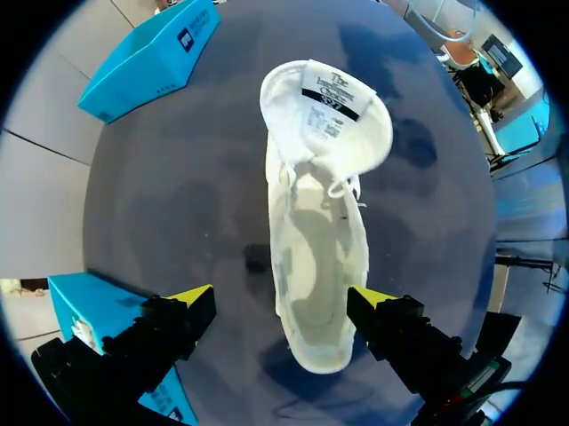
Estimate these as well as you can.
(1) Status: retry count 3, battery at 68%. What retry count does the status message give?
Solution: 3
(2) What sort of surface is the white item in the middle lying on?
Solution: A dark grey tabletop
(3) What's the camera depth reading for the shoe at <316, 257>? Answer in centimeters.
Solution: Somewhere near 21.9 cm.
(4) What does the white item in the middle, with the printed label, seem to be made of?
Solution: Fabric, such as canvas
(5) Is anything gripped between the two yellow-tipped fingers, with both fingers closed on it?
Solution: No, nothing is gripped
